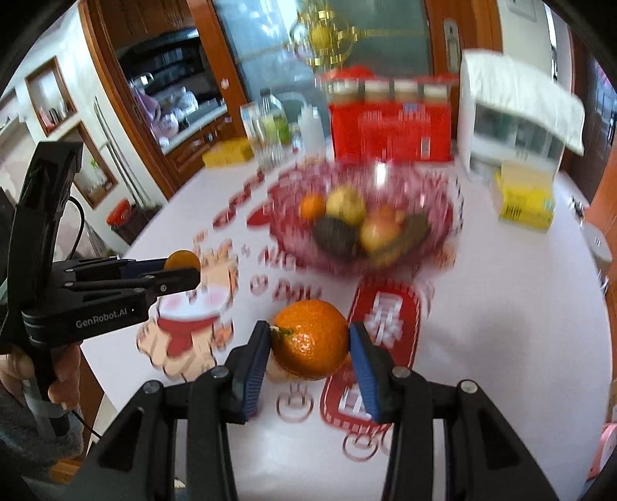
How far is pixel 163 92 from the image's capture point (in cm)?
132.0

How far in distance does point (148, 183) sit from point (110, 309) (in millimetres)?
1610

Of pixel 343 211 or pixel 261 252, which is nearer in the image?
pixel 343 211

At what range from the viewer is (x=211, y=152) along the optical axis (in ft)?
2.24

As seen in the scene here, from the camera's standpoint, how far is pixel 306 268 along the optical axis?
0.36 metres

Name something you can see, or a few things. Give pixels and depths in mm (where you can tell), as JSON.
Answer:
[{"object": "yellow box", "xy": [526, 197]}, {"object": "green stem stub", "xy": [284, 331], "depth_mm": 115}, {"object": "red carton", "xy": [390, 129], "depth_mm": 428}, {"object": "pink glass bowl", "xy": [443, 216]}]

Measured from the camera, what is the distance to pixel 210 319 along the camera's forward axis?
1.124 feet

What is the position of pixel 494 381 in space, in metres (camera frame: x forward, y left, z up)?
(0.197, -0.229, -0.143)

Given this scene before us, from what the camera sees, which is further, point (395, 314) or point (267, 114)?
point (267, 114)

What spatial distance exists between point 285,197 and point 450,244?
283 millimetres

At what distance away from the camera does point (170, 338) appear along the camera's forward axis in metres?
0.33

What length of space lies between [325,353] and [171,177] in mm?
1530

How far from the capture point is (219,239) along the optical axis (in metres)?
0.46

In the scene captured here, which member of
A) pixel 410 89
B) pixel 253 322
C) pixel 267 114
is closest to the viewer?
pixel 253 322

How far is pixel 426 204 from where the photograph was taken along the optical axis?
335 mm

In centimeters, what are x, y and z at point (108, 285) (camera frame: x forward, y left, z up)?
(10.0, 11.7, -1.2)

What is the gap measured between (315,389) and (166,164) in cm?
146.9

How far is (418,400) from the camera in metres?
0.06
